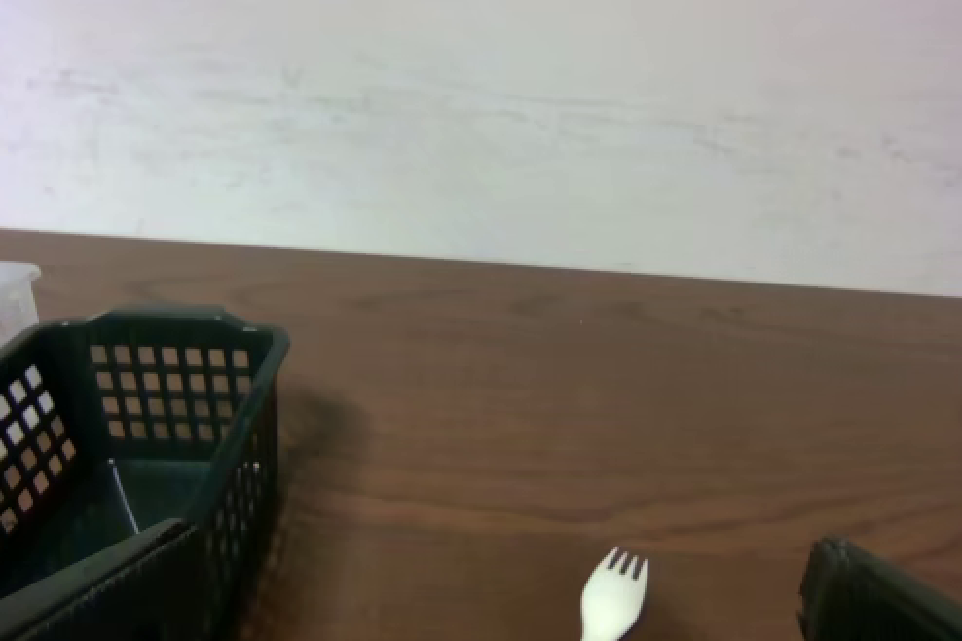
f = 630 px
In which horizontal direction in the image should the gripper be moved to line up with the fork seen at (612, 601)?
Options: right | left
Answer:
right
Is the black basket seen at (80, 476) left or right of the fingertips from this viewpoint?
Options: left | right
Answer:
left
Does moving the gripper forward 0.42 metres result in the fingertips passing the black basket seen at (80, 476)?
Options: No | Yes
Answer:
Yes
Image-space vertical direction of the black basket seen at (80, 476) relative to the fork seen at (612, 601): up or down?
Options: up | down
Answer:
up
